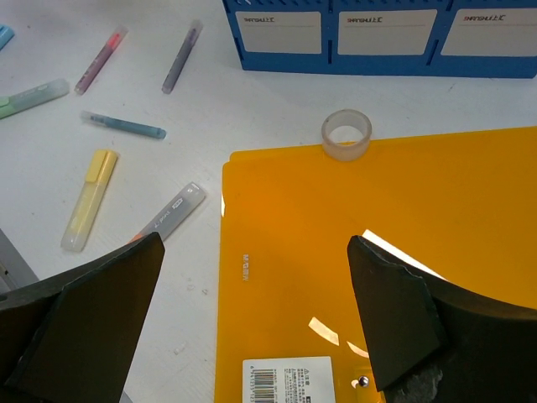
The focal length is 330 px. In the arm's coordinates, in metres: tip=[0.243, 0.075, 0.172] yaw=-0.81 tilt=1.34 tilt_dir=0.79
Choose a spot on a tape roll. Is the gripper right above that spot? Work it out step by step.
Tape roll: pixel (346, 134)
Going straight down, the gripper lands at: (284, 300)
Gap right in the picture: about 0.069 m
Gap up in the picture: about 0.169 m
Picture right, in the arm's axes = (cos(yaw), sin(yaw)) = (cos(-0.81), sin(-0.81)) = (0.689, -0.724)
Picture up, in the arm's axes = (-sin(yaw), cos(yaw)) = (0.724, 0.689)
Move = gap right * picture right + gap up * picture up = 0.069 * (0.689, -0.724) + 0.169 * (0.724, 0.689) = (0.170, 0.066) m
Target = tip + move = (0.243, 0.075) + (0.170, 0.066) = (0.413, 0.141) m
Length of the move = sqrt(0.170^2 + 0.066^2) = 0.182 m
Lined up (within 0.02 m)? 0.182 >= 0.02, so no
